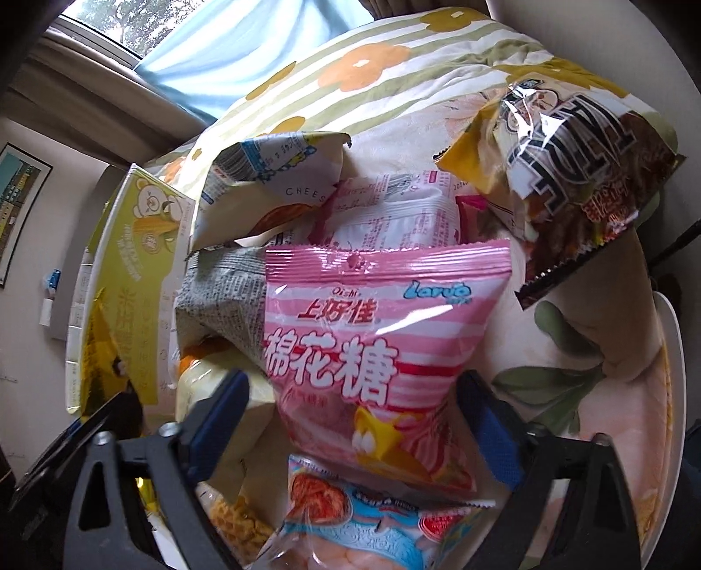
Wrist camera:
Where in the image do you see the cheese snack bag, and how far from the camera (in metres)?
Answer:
272,188, 0.156 m
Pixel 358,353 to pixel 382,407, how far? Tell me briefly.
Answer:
Roughly 0.019 m in a straight line.
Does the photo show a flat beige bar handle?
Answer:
no
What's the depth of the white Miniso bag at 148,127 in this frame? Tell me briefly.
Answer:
I can't answer that: there isn't a white Miniso bag in the photo.
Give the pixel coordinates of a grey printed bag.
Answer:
218,298
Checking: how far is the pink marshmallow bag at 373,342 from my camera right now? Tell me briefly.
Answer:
Its depth is about 0.084 m.
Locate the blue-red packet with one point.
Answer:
373,526
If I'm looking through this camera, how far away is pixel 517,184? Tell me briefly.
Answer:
Its depth is about 0.083 m.
